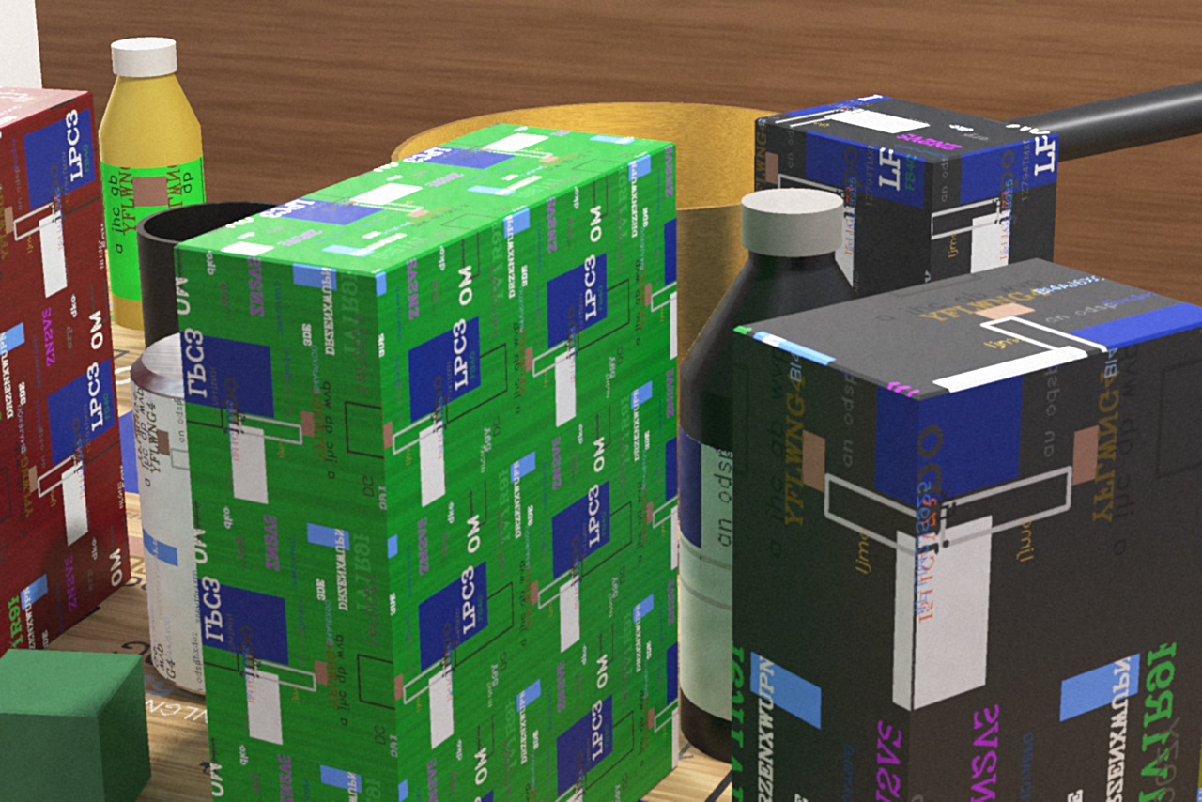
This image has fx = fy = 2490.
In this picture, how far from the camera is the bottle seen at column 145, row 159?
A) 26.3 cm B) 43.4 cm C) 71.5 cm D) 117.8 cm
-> D) 117.8 cm
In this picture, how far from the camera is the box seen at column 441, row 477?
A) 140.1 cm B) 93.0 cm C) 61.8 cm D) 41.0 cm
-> C) 61.8 cm
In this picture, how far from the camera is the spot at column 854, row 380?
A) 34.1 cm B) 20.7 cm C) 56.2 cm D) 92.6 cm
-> C) 56.2 cm
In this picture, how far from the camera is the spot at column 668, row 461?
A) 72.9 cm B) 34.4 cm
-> A) 72.9 cm
